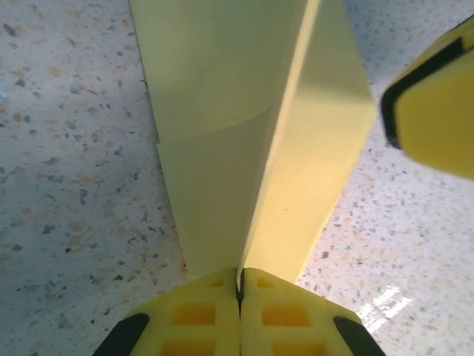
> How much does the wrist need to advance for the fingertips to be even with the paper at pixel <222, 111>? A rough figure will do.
4 centimeters along the approach axis.
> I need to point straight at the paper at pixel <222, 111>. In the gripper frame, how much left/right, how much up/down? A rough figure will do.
It's 1 centimeter to the left and 5 centimeters up in the gripper's frame.
